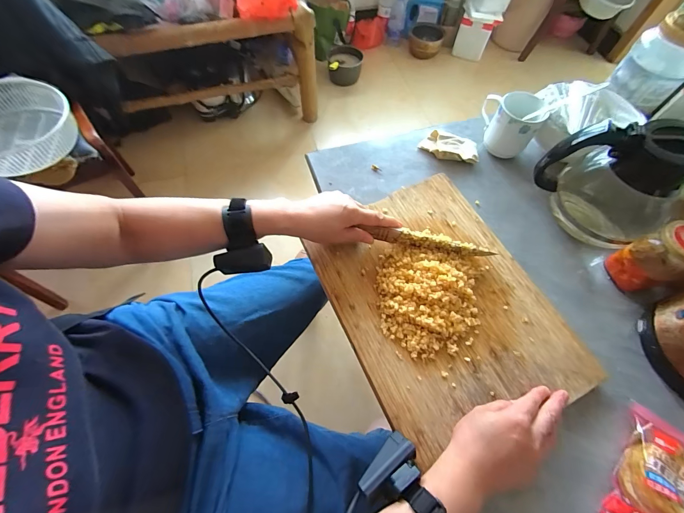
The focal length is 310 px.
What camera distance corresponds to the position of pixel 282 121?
1515mm

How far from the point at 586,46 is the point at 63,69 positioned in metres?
2.538

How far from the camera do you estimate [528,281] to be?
1.489ft

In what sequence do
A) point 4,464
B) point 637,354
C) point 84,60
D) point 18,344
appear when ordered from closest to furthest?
1. point 4,464
2. point 18,344
3. point 637,354
4. point 84,60

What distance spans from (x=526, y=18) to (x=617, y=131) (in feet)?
5.625

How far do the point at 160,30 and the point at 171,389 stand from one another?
1.145m

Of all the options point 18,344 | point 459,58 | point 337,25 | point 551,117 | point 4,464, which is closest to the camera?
point 4,464

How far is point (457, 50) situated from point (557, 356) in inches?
76.07

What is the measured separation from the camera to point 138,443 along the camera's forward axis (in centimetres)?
32.6

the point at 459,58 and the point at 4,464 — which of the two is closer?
the point at 4,464

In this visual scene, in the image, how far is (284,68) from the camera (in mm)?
1603

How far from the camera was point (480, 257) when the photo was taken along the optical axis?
1.509ft

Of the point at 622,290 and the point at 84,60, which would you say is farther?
the point at 84,60

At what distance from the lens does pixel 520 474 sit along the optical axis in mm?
324

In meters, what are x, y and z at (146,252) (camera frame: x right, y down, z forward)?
(-0.240, -0.005, 0.378)

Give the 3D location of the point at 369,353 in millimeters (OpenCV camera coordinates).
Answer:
(35, 125, 397)

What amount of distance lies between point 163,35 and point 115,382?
112.2 cm

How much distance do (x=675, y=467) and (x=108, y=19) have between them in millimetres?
1533

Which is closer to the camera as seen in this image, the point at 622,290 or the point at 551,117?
the point at 622,290

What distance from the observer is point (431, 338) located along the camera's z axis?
40.5cm

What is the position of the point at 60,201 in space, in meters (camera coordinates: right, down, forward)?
(-0.280, -0.055, 0.306)

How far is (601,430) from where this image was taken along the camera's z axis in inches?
14.92

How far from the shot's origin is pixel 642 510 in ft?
1.063
